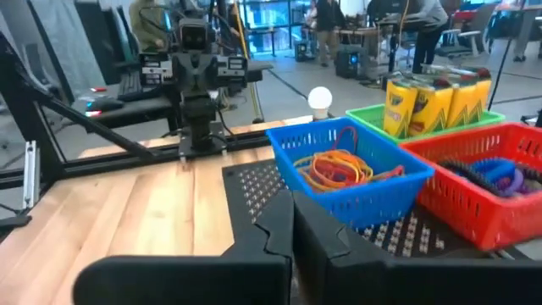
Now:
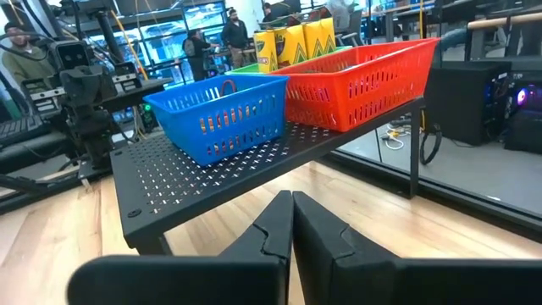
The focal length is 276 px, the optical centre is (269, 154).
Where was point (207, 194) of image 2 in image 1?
hidden
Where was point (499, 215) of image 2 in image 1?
out of view
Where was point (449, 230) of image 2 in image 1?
out of view
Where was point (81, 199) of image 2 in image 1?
[179, 177]
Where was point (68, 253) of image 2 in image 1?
[166, 234]
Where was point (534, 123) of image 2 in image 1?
out of view
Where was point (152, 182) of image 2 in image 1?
hidden
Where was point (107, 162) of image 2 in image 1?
[204, 145]
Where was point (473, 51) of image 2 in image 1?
out of view
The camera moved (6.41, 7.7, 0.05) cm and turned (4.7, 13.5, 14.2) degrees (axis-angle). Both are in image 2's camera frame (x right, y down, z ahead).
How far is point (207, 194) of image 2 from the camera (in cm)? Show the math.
Match in image 1: hidden, so can't triangulate
Depth ≈ 20.2 cm
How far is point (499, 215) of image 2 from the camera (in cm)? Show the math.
Match in image 1: out of view, so can't triangulate
Depth ≈ 28.9 cm
